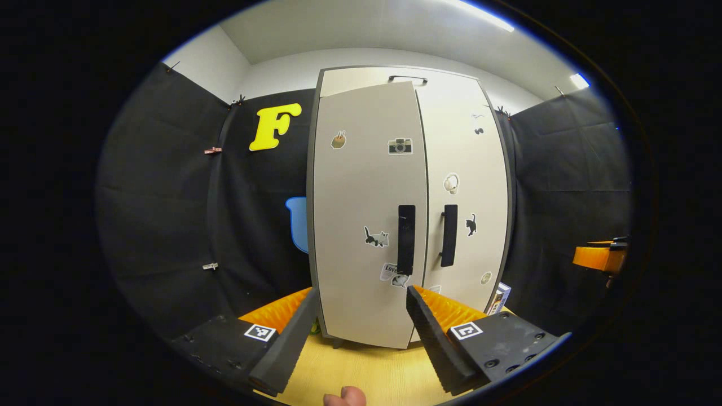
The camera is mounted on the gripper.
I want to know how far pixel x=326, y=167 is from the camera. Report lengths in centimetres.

about 40.8 centimetres

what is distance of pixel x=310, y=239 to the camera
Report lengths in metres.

about 0.420 metres

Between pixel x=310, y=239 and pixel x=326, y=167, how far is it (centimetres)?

about 19.8 centimetres

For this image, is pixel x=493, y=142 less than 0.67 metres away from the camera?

yes

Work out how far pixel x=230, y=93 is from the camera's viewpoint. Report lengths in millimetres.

about 810 millimetres

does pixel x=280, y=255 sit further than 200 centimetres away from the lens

no

